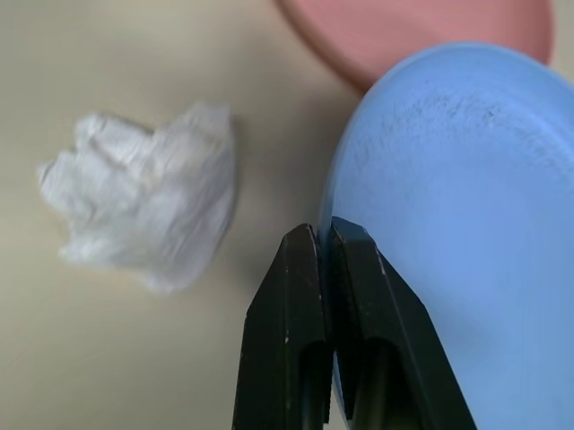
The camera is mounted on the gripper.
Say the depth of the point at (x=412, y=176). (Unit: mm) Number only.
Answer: 136
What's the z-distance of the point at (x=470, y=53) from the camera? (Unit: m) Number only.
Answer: 0.149
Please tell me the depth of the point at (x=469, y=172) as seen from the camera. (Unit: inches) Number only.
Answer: 6.0
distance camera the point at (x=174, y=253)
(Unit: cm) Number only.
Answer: 13.3
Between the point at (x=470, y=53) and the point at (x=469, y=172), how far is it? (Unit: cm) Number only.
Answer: 5.0
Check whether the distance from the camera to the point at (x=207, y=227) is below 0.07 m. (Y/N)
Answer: N
